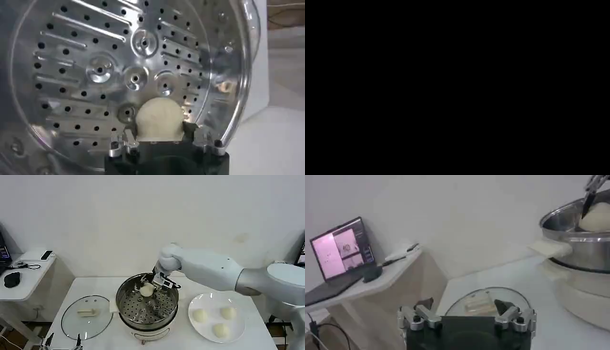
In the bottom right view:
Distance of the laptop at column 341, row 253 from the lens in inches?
Roughly 32.9 inches.
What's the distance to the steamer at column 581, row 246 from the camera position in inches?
It's roughly 10.4 inches from the lens.
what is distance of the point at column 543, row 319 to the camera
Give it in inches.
That's 15.8 inches.
